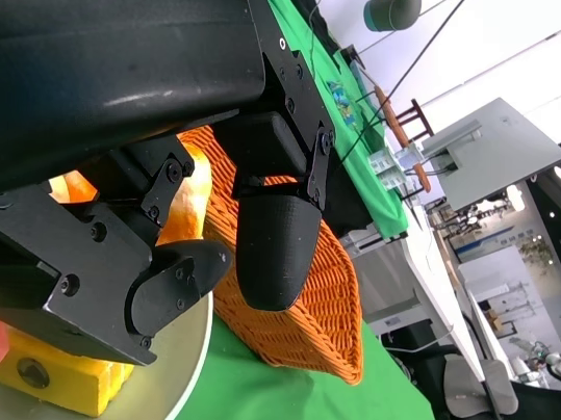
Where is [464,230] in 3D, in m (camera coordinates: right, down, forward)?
(2.147, 0.237, 4.780)

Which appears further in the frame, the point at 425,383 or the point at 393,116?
the point at 425,383

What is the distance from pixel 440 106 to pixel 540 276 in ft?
12.89

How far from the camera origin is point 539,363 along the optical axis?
89.84 inches

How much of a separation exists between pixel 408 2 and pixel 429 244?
2.767 ft

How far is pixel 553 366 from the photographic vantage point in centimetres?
201.1

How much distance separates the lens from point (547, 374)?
7.471 ft

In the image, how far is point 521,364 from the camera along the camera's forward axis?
8.365 feet

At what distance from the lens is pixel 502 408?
5.561 ft

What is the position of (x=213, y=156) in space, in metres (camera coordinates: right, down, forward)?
(-0.077, -0.061, 0.468)

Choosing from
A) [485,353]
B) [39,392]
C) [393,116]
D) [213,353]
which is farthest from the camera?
[485,353]

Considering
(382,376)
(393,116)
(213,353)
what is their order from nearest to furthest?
(213,353), (382,376), (393,116)

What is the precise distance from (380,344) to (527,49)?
64.29 inches

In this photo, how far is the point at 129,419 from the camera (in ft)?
0.56

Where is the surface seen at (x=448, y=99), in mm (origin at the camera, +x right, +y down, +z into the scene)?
(777, -514, 1898)

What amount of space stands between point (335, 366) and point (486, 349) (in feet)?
7.03

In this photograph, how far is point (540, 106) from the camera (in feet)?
6.14

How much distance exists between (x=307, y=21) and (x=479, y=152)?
75.9cm

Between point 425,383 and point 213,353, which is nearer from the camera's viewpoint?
point 213,353

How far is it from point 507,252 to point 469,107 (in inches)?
140.63

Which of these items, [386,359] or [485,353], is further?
[485,353]

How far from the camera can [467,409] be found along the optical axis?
1725 millimetres

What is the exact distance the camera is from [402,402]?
695 millimetres
